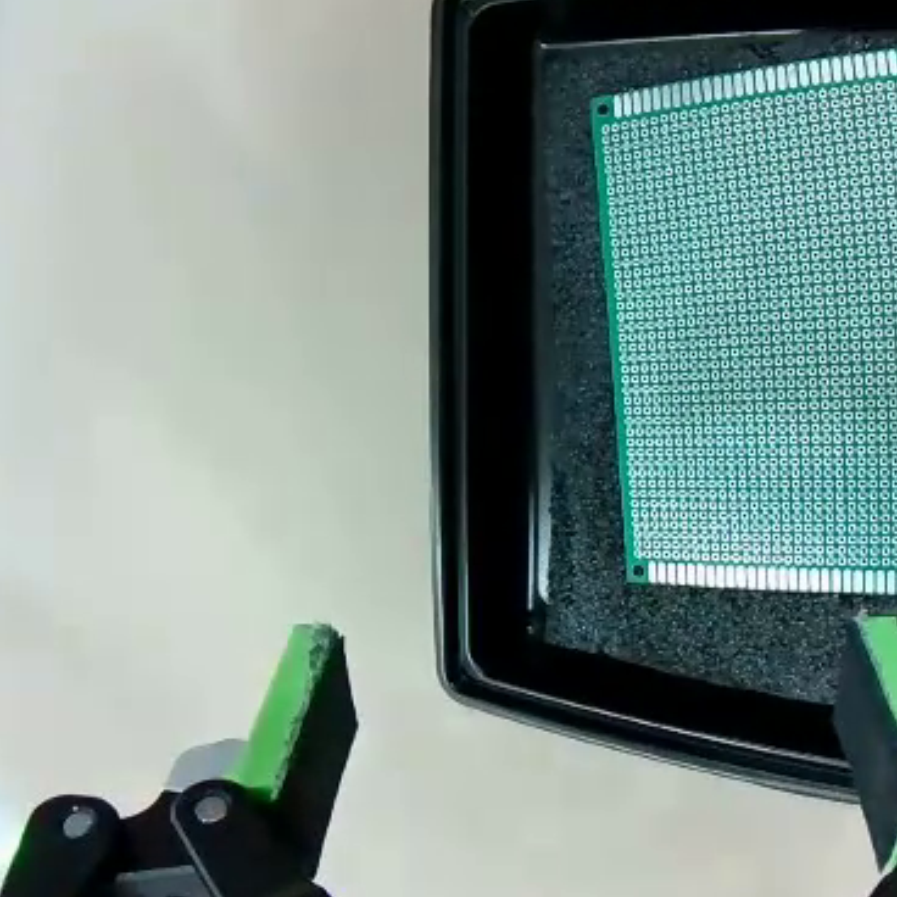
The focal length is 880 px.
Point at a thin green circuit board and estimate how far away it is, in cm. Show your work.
Location: (769, 198)
Endpoints: (759, 70), (800, 590)
Apparent size = √((800 − 759)² + (590 − 70)²) = 522 px
Actual size ≈ 12.2 cm
Distance from the camera = focal length × actual size ÷ apparent size = 880 × 12.2 ÷ 522 = 20.6 cm
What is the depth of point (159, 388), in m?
0.324
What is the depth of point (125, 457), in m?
0.341
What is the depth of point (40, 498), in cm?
38.4
